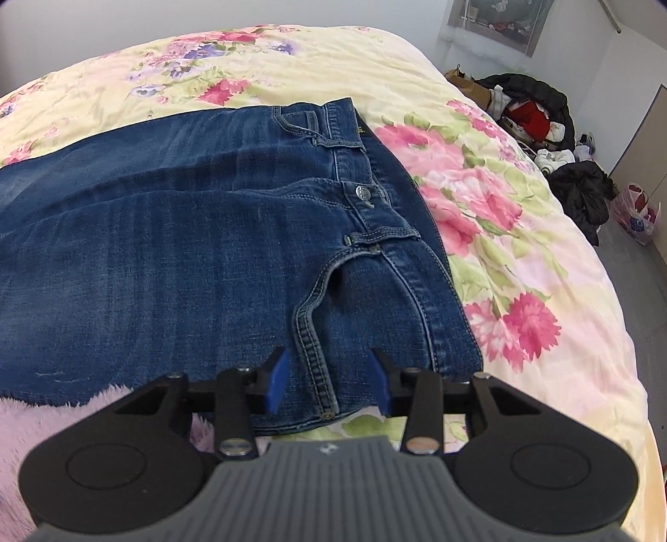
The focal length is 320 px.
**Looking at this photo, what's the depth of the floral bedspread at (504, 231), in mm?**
I'd estimate 303 mm.

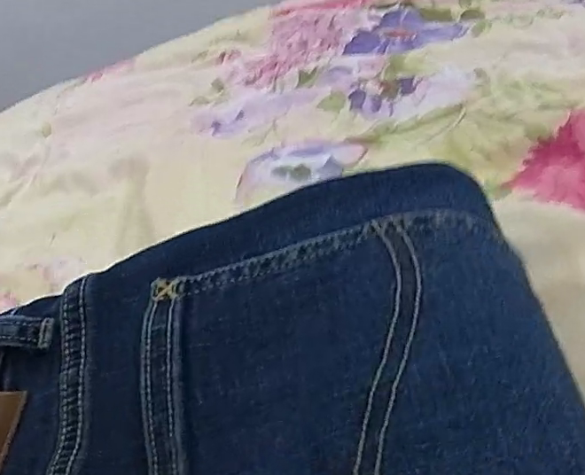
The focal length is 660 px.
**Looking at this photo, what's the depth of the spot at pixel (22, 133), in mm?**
I'd estimate 721 mm.

